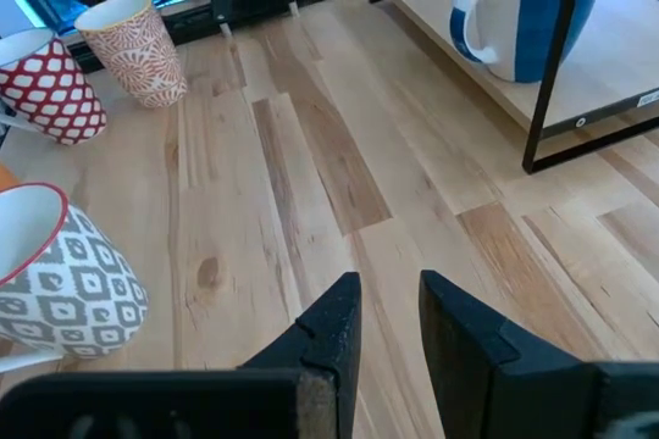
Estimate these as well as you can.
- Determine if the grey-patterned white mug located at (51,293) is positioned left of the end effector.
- yes
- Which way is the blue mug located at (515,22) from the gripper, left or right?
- right
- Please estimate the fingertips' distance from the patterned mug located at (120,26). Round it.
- about 44 cm
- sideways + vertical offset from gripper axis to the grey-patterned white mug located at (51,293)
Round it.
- 18 cm left and 6 cm down
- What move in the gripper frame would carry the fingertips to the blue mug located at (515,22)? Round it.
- 10 cm right, 9 cm up and 21 cm forward
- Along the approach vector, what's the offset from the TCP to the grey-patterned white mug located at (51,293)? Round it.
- about 9 cm
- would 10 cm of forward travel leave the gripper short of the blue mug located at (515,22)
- yes
